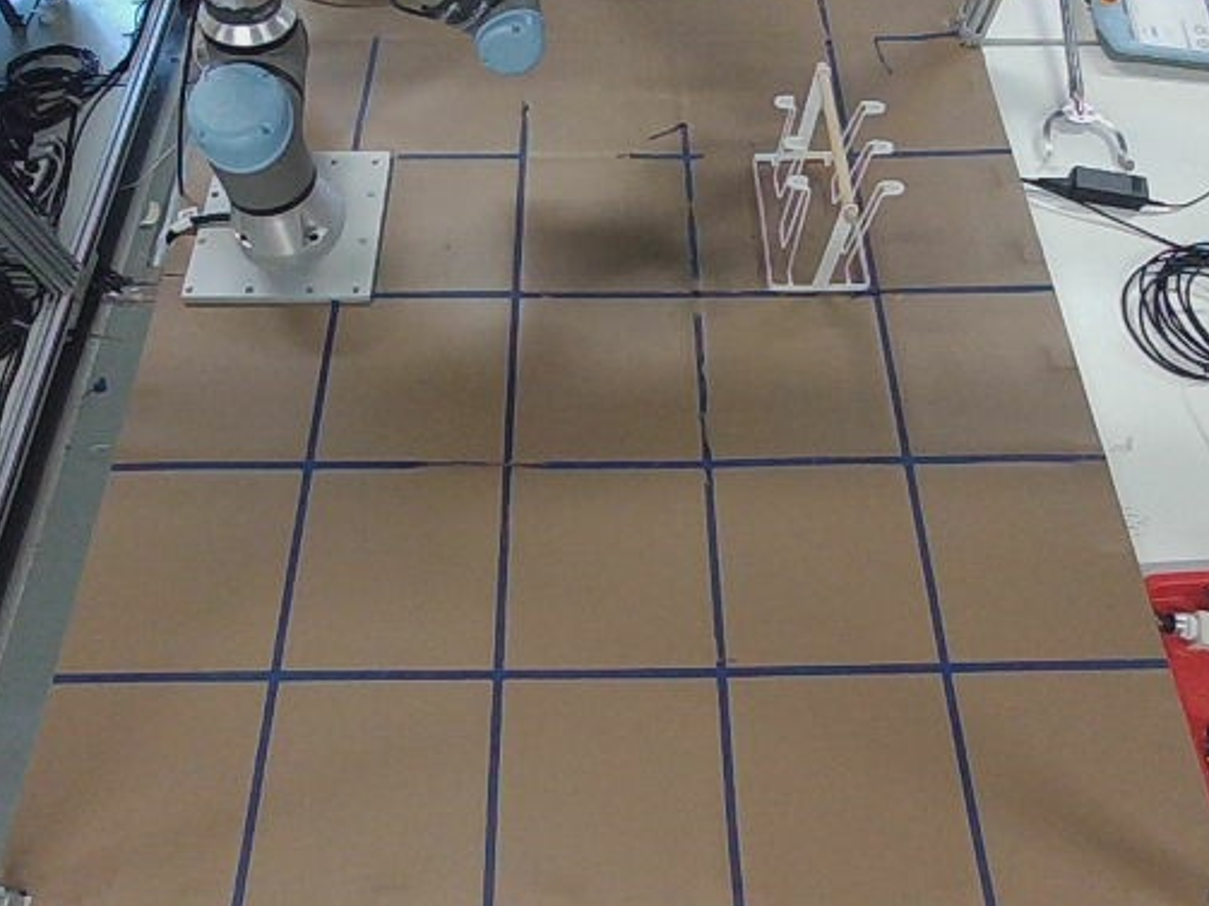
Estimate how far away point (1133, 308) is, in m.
1.246
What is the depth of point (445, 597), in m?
0.985
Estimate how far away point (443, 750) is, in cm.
90.9
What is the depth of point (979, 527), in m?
1.017
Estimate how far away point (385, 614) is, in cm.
97.8
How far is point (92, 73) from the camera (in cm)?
229.6
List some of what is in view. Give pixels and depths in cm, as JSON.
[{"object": "teach pendant tablet", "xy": [1166, 6], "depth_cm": 152.4}, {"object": "white cup drying rack", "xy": [818, 217], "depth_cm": 123.5}, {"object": "coiled black cable", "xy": [1202, 308], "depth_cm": 124.0}, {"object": "black power adapter", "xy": [1118, 188], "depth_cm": 134.2}, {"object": "reacher grabber tool", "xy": [1078, 114], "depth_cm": 141.1}]
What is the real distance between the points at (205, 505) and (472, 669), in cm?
37.2
